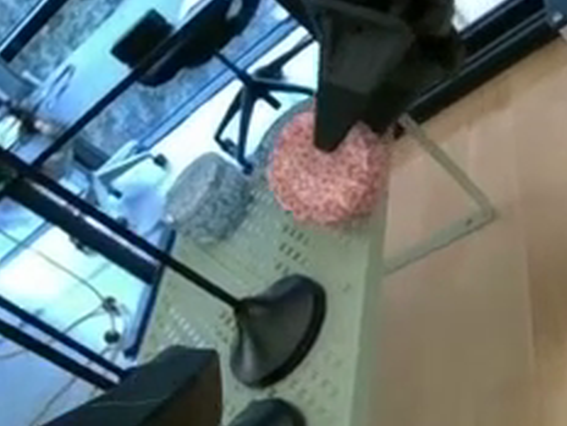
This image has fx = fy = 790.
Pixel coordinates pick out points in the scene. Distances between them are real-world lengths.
How far off is point x=42, y=6 from point x=536, y=351? Use a full sentence.
A string stretched from point x=536, y=351 to point x=42, y=6 would measure 3.7 metres.
distance from camera to point x=45, y=385? Use a full sentence.
From where the picture was taken, point x=45, y=385 is about 3.4 metres away.
Say the depth of point x=536, y=351. Use a full sentence.
The image puts point x=536, y=351 at a depth of 0.5 metres.
Work out how far point x=91, y=11 is from the camera's viewpoint. Use a full sentence.
From the look of it, point x=91, y=11 is 3.8 metres from the camera.
How far is point x=42, y=6 beyond point x=394, y=211 as seen from the camera? Use a full sentence.
The additional distance from the camera to point x=42, y=6, beyond point x=394, y=211, is 3.1 metres.
Say the depth of point x=155, y=170. Use a full sentence.
The distance between the lens and point x=155, y=170 is 4.0 metres.
